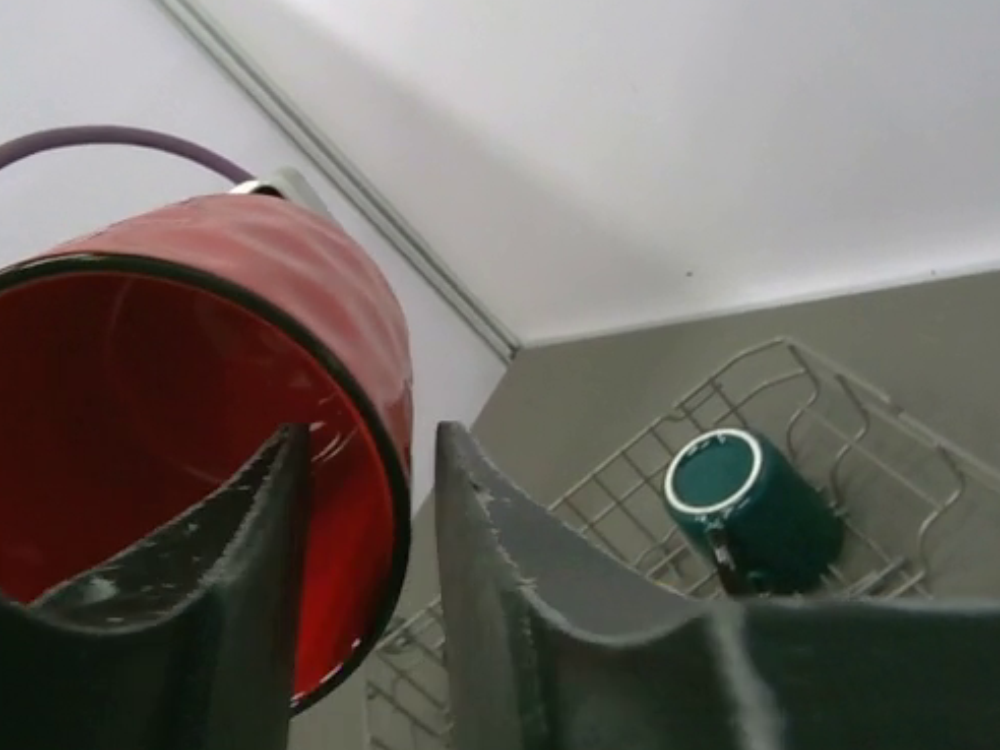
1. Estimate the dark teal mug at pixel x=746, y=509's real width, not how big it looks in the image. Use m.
0.083 meters
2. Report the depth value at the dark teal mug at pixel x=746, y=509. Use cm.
50.3 centimeters
